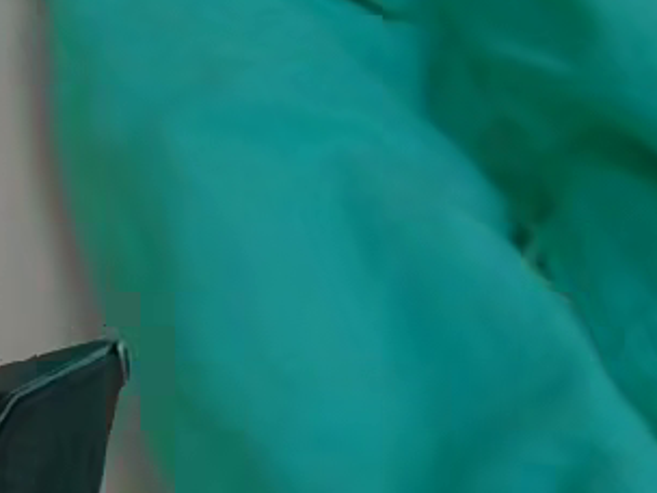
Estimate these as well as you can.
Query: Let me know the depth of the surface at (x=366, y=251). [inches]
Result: Approximately 6.8 in.
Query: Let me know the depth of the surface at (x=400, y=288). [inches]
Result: Approximately 6.6 in.
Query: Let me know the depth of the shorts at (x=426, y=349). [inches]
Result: Approximately 6.2 in.
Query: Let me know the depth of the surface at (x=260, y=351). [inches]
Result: Approximately 5.9 in.
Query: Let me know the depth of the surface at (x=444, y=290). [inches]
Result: Approximately 6.5 in.
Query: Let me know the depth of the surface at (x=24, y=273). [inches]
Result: Approximately 7.3 in.
